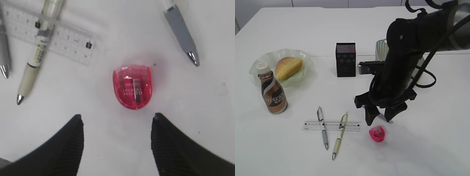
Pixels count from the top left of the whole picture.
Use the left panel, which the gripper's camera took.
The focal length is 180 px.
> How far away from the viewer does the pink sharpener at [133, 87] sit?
Along the camera's viewing axis, the pink sharpener at [133, 87] is 17.0 centimetres out.
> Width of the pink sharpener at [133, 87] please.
The pink sharpener at [133, 87] is approximately 3.6 centimetres in width.
